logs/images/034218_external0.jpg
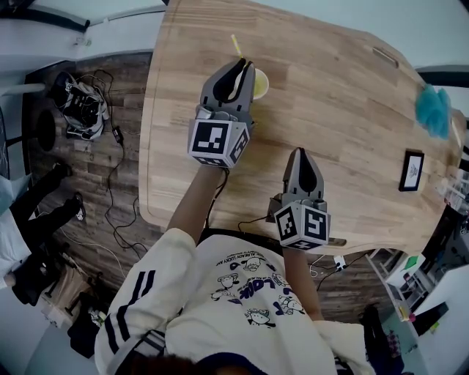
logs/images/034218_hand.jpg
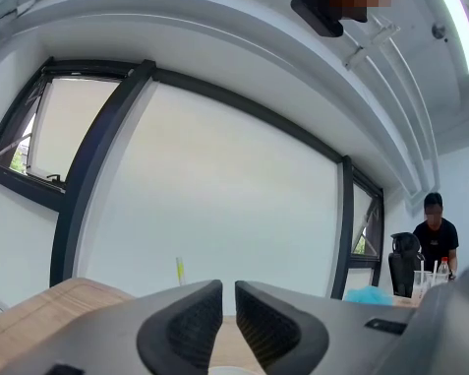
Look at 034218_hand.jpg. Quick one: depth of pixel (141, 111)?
67.2 cm
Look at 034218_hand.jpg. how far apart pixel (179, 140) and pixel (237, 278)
75.1 cm
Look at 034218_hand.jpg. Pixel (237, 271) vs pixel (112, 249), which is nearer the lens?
Pixel (112, 249)
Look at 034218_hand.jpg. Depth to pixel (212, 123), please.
80.6 cm
